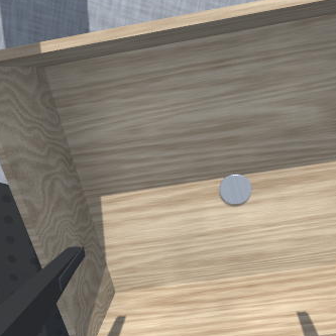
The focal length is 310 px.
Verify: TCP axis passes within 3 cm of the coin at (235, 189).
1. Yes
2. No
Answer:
1
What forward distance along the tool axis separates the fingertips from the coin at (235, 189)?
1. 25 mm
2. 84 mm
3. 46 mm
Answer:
2
